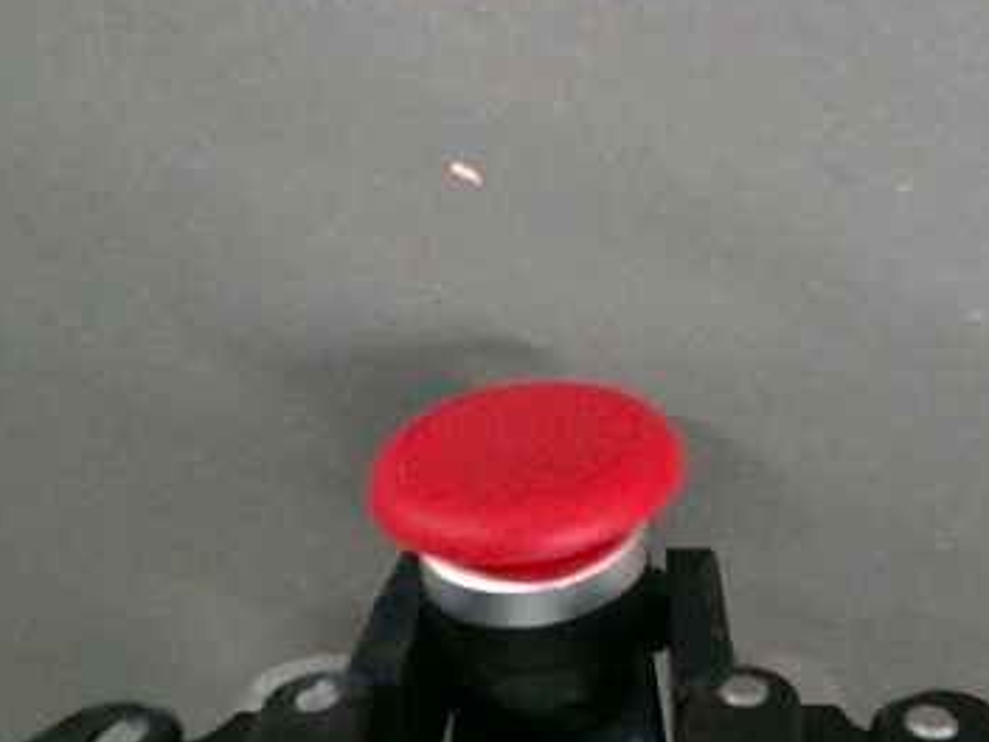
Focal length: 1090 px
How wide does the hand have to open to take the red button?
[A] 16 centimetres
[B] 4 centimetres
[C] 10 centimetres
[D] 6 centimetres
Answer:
[B]
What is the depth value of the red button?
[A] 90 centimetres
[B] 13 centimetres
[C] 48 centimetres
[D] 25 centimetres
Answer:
[B]
